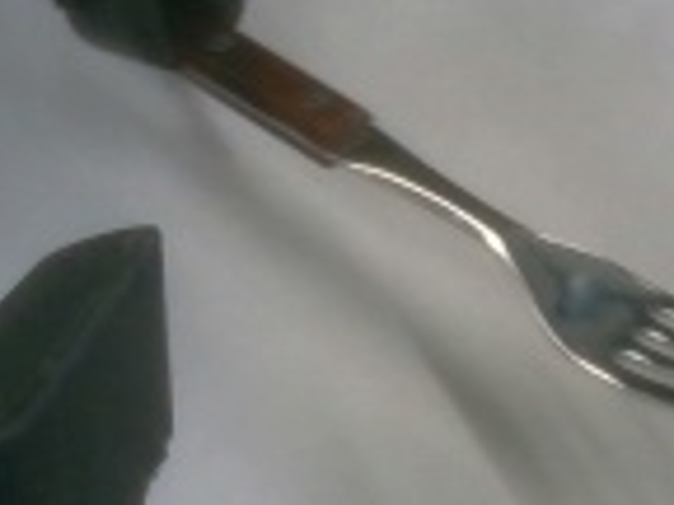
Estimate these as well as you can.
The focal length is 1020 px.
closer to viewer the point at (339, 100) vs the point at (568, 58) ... the point at (339, 100)
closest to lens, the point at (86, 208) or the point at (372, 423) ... the point at (372, 423)
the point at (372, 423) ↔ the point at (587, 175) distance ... 7.8 cm
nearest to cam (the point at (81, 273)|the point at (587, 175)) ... the point at (81, 273)
